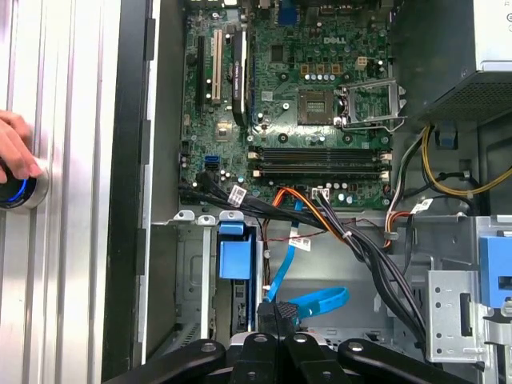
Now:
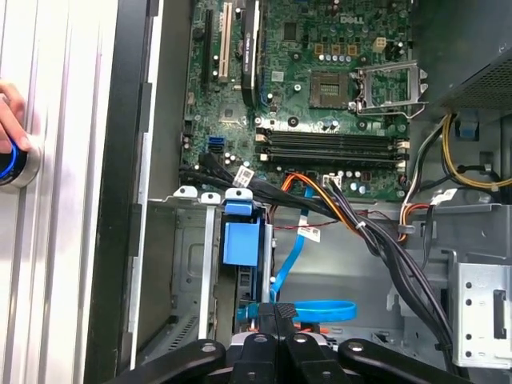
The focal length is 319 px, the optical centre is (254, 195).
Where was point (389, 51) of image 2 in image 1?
[370, 68]
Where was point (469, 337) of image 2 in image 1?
[439, 335]
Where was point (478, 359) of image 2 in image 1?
[447, 355]
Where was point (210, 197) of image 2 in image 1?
[206, 219]
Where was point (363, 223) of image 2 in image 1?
[349, 233]
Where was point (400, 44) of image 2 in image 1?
[380, 62]
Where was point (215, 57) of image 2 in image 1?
[208, 80]
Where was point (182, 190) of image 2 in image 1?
[181, 214]
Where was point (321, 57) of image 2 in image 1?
[306, 76]
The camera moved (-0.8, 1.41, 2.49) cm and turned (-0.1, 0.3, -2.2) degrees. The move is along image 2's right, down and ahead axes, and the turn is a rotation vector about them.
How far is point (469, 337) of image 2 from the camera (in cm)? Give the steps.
In image 1: (439, 335)
Lens distortion: small
With the camera's turn undone = (439, 335) rotated by (0.1, -0.3, 2.2) degrees = (431, 341)
Disparity in x = 431 - 469 = -38 px
Pixels from centre = 431 - 254 = 177 px
Depth = (focal length * move right - pixels from centre * move ahead) / disparity = (319 * (-0.8) - 177 * 2.49) / (-38) = (-255.2 - 440.73) / (-38) = -695.93 / (-38) = 18.3 cm
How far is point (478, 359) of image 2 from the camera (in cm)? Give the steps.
In image 1: (447, 355)
Lens distortion: small
With the camera's turn undone = (447, 355) rotated by (0.1, -0.3, 2.2) degrees = (438, 361)
Disparity in x = 438 - 478 = -40 px
Pixels from centre = 438 - 254 = 184 px
Depth = (focal length * move right - pixels from centre * move ahead) / disparity = (319 * (-0.8) - 184 * 2.49) / (-40) = (-255.2 - 458.16) / (-40) = -713.36 / (-40) = 17.8 cm
